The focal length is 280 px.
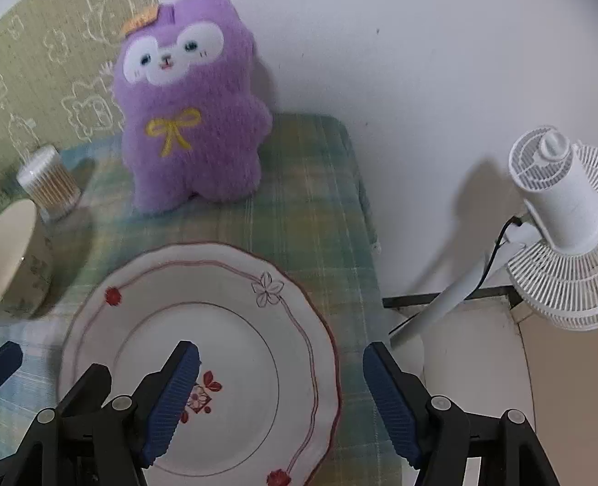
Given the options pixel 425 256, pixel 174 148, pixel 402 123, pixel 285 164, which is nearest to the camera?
pixel 174 148

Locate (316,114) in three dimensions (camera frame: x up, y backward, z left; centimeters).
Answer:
(16.6, -33.8, -2.4)

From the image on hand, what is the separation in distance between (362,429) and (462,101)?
1.334ft

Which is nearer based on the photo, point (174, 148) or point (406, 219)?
point (174, 148)

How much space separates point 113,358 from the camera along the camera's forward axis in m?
0.150

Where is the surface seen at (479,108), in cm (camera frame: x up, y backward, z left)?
(20.4, -31.7, -26.6)

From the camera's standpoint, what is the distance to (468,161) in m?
0.404

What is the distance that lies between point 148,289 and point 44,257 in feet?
0.359

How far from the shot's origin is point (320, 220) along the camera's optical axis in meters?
0.228

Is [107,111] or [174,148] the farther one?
[107,111]

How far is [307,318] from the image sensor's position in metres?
0.150

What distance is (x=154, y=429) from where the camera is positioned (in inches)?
2.36

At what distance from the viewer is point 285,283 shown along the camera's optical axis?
0.531ft

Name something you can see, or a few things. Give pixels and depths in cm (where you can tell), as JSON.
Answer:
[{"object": "white floor fan", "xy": [575, 229]}, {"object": "purple plush rabbit", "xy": [191, 115], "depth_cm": 18.9}]

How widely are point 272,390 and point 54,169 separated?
0.309 metres

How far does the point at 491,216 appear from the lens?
1.735ft

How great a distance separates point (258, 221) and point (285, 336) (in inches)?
4.16

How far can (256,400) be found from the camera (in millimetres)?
147
